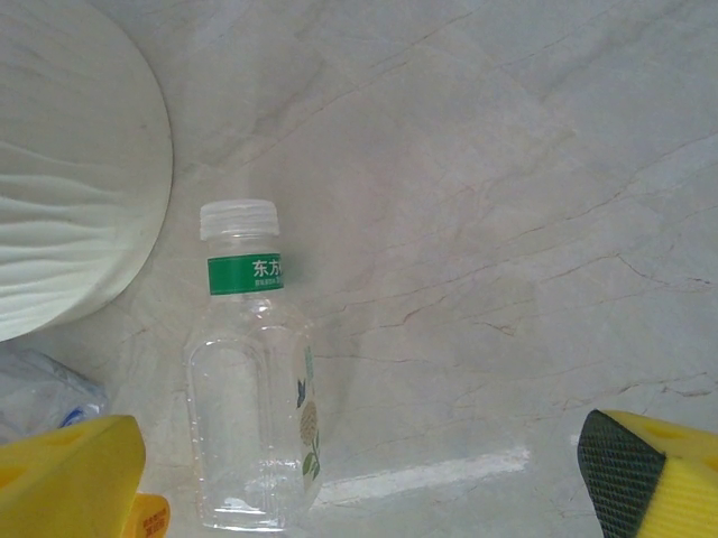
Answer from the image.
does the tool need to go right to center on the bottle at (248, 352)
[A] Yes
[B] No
[B]
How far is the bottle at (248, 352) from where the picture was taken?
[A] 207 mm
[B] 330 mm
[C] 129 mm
[A]
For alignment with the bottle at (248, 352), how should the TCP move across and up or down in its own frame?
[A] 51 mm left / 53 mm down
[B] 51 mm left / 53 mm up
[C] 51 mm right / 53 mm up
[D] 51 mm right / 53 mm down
[A]
